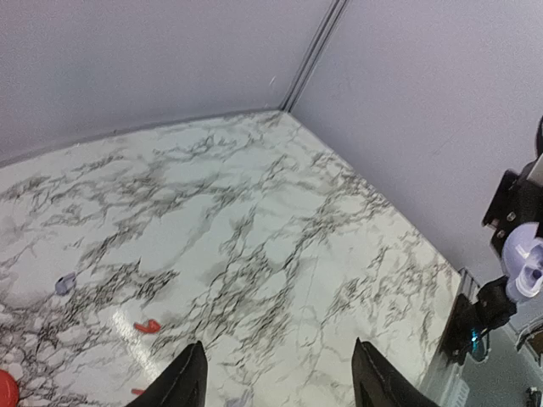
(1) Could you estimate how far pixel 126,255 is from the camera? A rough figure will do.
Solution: I'd estimate 351 mm.
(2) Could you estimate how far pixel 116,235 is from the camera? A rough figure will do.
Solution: I'd estimate 364 mm.
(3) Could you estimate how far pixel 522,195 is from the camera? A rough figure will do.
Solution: I'd estimate 182 mm.
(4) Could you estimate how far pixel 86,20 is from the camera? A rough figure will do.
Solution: I'd estimate 318 mm.
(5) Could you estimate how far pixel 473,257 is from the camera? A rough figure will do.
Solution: I'd estimate 645 mm.
